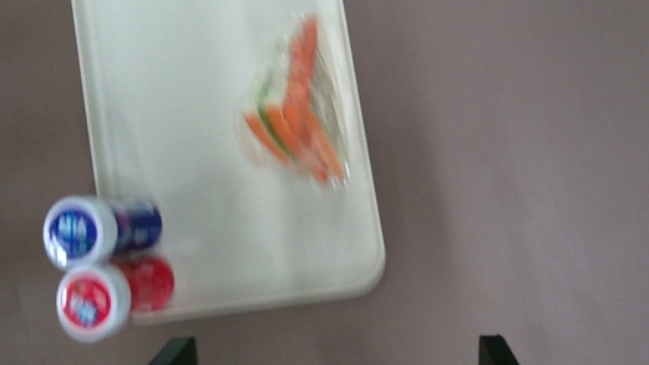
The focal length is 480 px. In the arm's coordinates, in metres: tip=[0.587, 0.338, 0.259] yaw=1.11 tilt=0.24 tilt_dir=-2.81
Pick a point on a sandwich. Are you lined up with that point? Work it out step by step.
Sandwich: at (295, 106)
Spot straight below the gripper: (416, 249)
Offset right in the picture ≈ -0.074 m
Offset up in the picture ≈ 0.112 m
Picture right, in the arm's axes = (cos(yaw), sin(yaw)) = (cos(1.11), sin(1.11)) = (0.445, 0.896)
Picture up, in the arm's axes = (-sin(yaw), cos(yaw)) = (-0.896, 0.445)
Move = offset right × picture right + offset up × picture up = -0.074 × (0.445, 0.896) + 0.112 × (-0.896, 0.445) = (-0.133, -0.016) m
Target = tip + move = (0.587, 0.338) + (-0.133, -0.016) = (0.454, 0.322) m
Distance to move = √((-0.133)² + (-0.016)²) = 0.134 m
Lined up (within 0.02 m)? 0.134 ≥ 0.02, so no
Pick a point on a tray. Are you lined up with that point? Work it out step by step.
Tray: at (182, 26)
Spot straight below the gripper: (416, 249)
Offset right in the picture ≈ -0.217 m
Offset up in the picture ≈ 0.212 m
Picture right, in the arm's axes = (cos(yaw), sin(yaw)) = (cos(1.11), sin(1.11)) = (0.445, 0.896)
Picture up, in the arm's axes = (-sin(yaw), cos(yaw)) = (-0.896, 0.445)
Move = offset right × picture right + offset up × picture up = -0.217 × (0.445, 0.896) + 0.212 × (-0.896, 0.445) = (-0.287, -0.100) m
Target = tip + move = (0.587, 0.338) + (-0.287, -0.100) = (0.300, 0.238) m
Distance to move = √((-0.287)² + (-0.100)²) = 0.304 m
Lined up (within 0.02 m)? 0.304 ≥ 0.02, so no
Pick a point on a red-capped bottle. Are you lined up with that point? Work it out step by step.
Red-capped bottle: at (95, 304)
Spot straight below the gripper: (416, 249)
Offset right in the picture ≈ -0.244 m
Offset up in the picture ≈ -0.034 m
Picture right, in the arm's axes = (cos(yaw), sin(yaw)) = (cos(1.11), sin(1.11)) = (0.445, 0.896)
Picture up, in the arm's axes = (-sin(yaw), cos(yaw)) = (-0.896, 0.445)
Move = offset right × picture right + offset up × picture up = -0.244 × (0.445, 0.896) + (-0.034) × (-0.896, 0.445) = (-0.078, -0.234) m
Target = tip + move = (0.587, 0.338) + (-0.078, -0.234) = (0.509, 0.104) m
Distance to move = √((-0.078)² + (-0.234)²) = 0.247 m
Lined up (within 0.02 m)? 0.247 ≥ 0.02, so no
